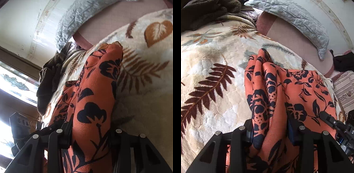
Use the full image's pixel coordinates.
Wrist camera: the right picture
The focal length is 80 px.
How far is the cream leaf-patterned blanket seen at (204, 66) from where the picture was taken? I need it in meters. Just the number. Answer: 0.131
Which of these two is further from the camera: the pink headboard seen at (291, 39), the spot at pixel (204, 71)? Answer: pink headboard seen at (291, 39)
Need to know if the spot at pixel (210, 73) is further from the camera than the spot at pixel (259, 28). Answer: No.
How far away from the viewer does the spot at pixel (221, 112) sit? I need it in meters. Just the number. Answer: 0.124
